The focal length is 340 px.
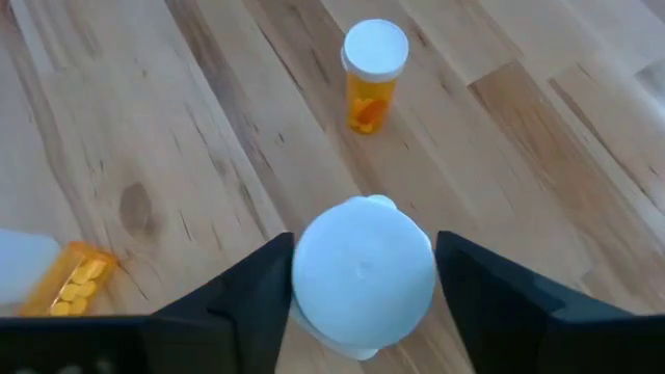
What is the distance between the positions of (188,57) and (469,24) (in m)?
0.175

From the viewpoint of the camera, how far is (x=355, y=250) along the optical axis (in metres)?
0.092

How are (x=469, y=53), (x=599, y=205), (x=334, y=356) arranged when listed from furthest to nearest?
1. (x=469, y=53)
2. (x=599, y=205)
3. (x=334, y=356)

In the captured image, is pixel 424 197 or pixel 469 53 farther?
pixel 469 53

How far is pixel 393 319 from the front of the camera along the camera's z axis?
8.9 centimetres

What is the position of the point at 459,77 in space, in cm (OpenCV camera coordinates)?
(7.2, -6.7, 20.1)

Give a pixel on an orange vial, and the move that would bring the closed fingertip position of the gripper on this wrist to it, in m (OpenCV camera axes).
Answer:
(371, 77), offset (0.003, -0.064, 0.029)

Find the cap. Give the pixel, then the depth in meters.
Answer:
(362, 272), 0.091 meters

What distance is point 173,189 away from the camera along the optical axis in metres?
0.182

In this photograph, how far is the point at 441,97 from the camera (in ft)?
0.648

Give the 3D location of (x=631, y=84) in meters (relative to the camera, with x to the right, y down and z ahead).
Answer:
(0.175, -0.062, 0.200)

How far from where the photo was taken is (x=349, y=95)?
0.528ft

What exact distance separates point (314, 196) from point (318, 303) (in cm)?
9.6

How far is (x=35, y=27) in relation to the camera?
0.690ft

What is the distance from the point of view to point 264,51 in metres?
0.206

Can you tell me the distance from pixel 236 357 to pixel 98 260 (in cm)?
14.4

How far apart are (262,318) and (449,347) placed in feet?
0.400

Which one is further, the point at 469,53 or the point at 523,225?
the point at 469,53

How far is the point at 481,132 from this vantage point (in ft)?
0.628
